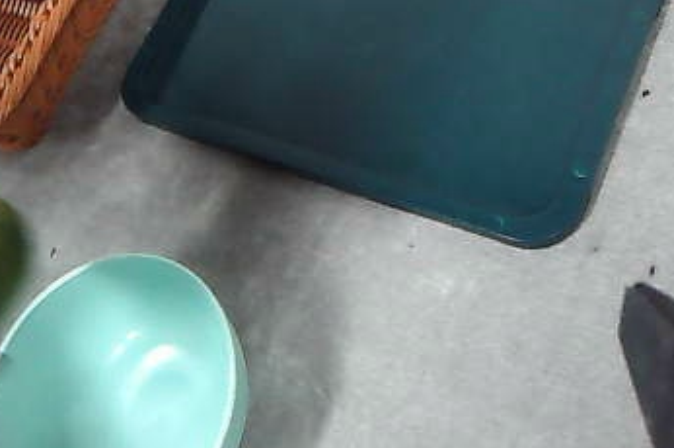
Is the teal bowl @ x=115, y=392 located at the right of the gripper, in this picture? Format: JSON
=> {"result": false}
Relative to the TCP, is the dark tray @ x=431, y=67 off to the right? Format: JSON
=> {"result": true}
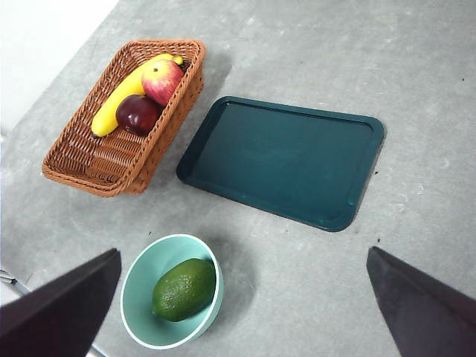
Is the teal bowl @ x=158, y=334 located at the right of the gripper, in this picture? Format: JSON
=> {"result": false}
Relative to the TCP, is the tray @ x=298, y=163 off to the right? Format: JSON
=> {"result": true}
